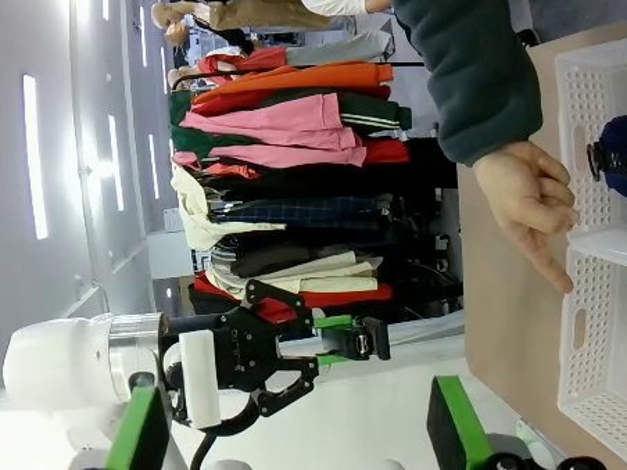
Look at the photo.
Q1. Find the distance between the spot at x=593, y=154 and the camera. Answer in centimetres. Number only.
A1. 46.5

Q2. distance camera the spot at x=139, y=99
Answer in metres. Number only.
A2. 5.795

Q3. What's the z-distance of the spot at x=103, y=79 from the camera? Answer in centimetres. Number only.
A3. 475.4

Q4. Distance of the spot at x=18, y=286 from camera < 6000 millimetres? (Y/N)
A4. Y

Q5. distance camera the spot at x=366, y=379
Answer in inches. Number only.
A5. 74.8

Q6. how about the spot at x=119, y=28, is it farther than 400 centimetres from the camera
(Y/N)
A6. Y

